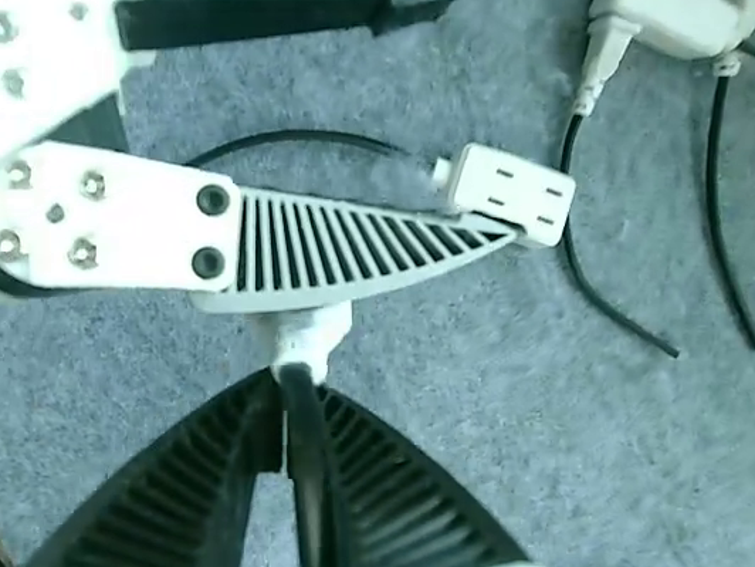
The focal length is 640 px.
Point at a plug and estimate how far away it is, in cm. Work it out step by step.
Location: (491, 182)
Endpoints: (435, 169), (567, 217)
Apparent size = √((567 − 435)² + (217 − 169)²) = 140 px
Actual size ≈ 5.6 cm
Depth = focal length × actual size / apparent size = 640 × 5.6 / 140 = 25.6 cm
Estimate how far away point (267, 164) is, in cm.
25.8
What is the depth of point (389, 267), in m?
0.12
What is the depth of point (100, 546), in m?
0.08
